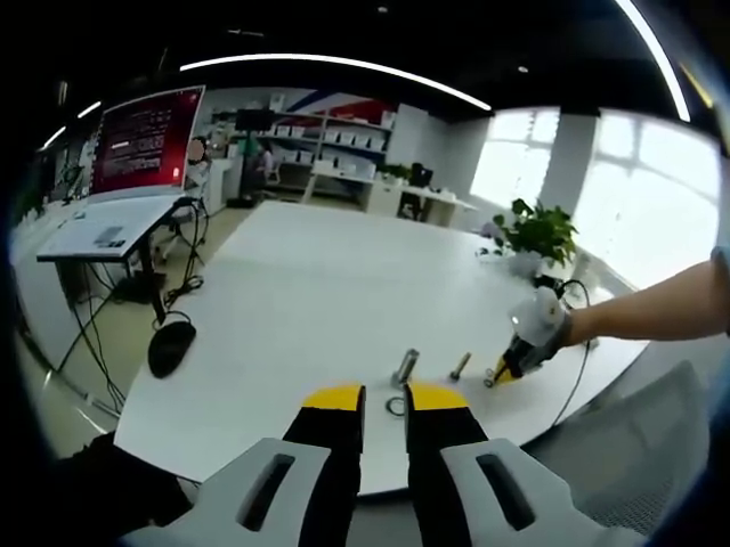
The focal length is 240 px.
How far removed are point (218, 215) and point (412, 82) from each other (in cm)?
494.9

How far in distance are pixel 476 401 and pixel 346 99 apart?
6470 millimetres

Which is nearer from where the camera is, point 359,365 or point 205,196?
point 359,365

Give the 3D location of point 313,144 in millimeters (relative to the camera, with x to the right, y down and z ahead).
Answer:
(-1636, -3258, 5073)

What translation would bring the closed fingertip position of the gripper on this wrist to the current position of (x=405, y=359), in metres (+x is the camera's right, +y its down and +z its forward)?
(0.038, 0.064, 0.201)

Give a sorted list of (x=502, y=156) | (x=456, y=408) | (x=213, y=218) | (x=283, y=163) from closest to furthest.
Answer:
(x=456, y=408)
(x=213, y=218)
(x=502, y=156)
(x=283, y=163)

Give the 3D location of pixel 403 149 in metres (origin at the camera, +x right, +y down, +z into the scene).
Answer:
(0.580, -3.274, 5.544)

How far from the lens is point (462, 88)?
12.008 feet

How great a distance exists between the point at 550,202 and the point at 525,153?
1.05m

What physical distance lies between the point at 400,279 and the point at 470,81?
4.94m

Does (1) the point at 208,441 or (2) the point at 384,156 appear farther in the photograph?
(2) the point at 384,156

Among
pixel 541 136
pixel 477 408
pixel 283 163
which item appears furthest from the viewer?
pixel 283 163

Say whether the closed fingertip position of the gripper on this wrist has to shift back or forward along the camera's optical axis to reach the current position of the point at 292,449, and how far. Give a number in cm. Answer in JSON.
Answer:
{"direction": "back", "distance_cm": 6.9}

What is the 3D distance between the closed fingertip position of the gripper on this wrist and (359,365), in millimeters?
256

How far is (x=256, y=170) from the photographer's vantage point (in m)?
3.91

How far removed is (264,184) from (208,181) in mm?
1562

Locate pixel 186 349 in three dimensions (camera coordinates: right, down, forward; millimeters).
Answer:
(-304, 112, 276)

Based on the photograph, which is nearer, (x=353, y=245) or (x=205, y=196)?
(x=353, y=245)

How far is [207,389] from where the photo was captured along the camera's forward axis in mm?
240

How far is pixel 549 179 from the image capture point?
2475 mm

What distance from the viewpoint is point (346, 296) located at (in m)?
0.52

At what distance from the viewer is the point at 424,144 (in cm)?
554.6

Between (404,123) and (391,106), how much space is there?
57.1 centimetres

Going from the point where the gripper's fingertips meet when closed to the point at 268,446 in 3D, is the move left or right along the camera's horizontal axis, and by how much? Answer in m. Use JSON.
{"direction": "left", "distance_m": 0.032}

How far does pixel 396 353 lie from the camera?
0.40 meters

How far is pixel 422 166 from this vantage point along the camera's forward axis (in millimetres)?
4152

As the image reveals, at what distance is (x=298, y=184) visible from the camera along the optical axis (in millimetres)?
4972
